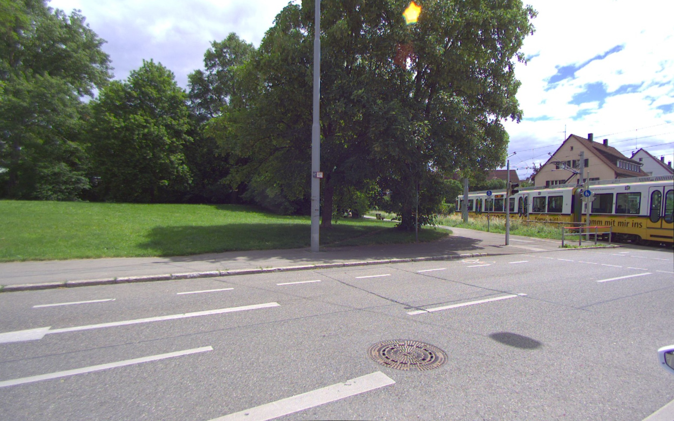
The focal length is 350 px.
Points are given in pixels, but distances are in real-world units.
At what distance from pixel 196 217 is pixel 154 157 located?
14.0 metres

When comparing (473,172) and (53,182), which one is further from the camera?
(53,182)

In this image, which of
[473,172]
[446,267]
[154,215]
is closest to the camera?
[446,267]

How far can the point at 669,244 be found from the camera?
18322mm

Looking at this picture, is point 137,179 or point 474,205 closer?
point 137,179

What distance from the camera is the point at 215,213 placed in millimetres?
27335

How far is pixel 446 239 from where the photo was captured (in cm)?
1637

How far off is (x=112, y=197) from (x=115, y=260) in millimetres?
30065

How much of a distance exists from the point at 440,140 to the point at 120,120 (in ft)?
103

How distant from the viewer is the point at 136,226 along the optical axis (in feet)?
53.3

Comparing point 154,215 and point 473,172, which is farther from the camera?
point 154,215

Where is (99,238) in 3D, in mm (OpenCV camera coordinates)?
(-8324, 831, 12004)

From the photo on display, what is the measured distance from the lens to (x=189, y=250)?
11.1 m

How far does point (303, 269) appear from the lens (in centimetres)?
883

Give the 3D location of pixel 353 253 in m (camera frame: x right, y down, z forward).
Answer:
(0.46, 1.30, 11.47)

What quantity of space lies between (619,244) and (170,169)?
118 feet

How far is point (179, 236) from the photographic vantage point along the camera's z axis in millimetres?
13789

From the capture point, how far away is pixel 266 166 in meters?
21.4

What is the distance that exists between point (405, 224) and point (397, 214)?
3.91 ft

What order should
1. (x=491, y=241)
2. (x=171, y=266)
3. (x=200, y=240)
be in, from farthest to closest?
(x=491, y=241) → (x=200, y=240) → (x=171, y=266)

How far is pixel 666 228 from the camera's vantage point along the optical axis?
17.5m

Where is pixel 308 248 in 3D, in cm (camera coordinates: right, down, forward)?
(-109, 119, 1208)

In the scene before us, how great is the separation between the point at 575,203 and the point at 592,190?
1.54 m
